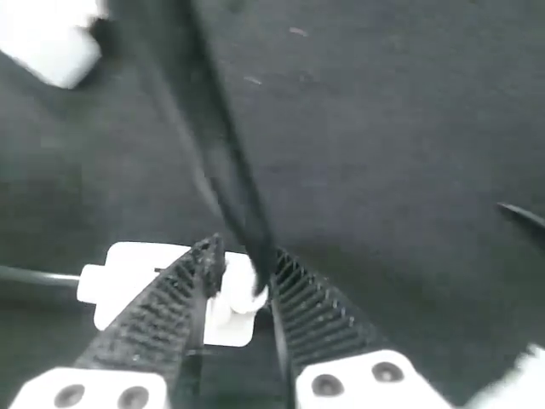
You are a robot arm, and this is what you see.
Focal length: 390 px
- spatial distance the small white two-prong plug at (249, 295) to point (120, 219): 6 cm
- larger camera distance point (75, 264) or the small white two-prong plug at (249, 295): point (75, 264)
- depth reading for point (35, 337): 15 cm
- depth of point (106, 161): 15 cm
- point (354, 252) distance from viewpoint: 14 cm
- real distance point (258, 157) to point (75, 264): 8 cm
